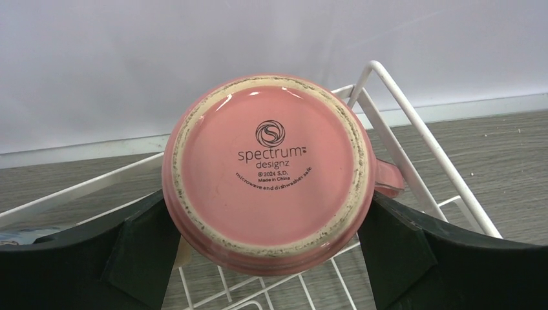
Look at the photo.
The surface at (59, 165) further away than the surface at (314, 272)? yes
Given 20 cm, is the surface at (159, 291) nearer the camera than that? yes
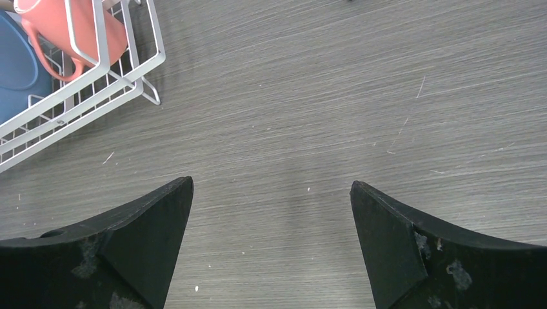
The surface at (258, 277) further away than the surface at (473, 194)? yes
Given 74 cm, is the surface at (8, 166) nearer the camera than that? yes
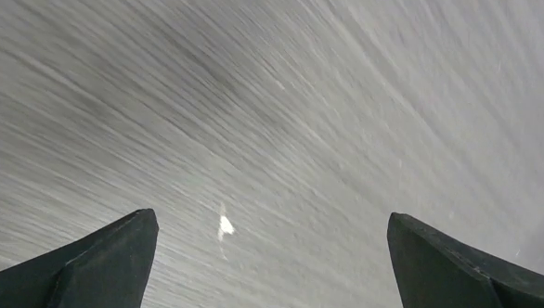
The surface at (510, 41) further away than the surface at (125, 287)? yes
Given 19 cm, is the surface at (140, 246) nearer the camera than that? yes
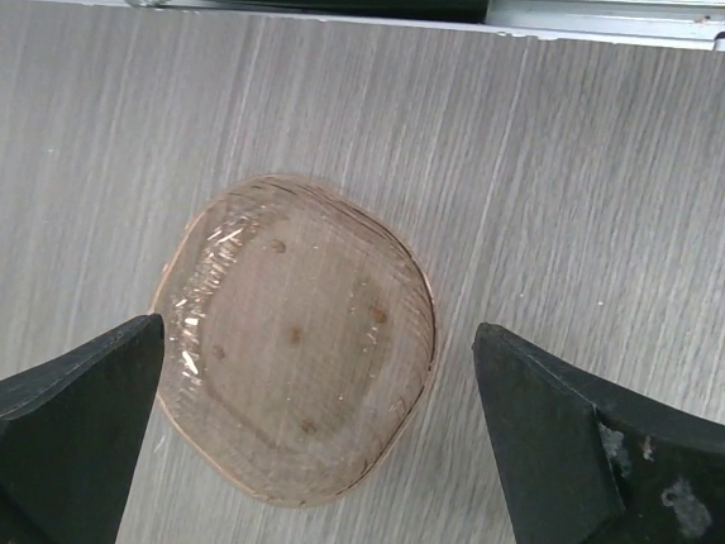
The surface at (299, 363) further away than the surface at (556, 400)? yes
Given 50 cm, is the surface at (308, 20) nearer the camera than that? yes
